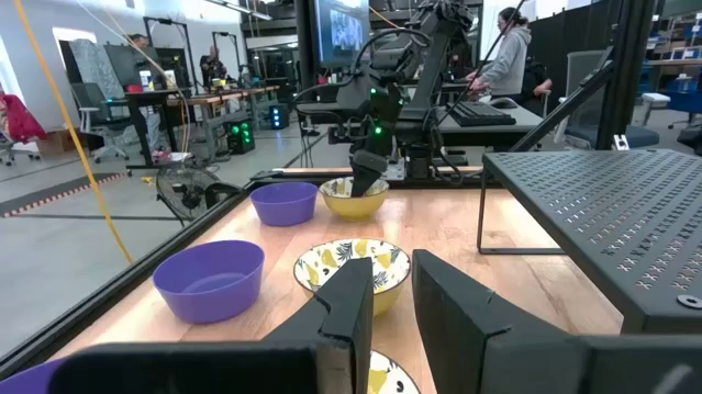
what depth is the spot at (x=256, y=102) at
Around 5.99 m.
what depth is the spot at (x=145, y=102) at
Around 4.18 m.
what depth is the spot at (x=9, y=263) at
Around 2.50 m.
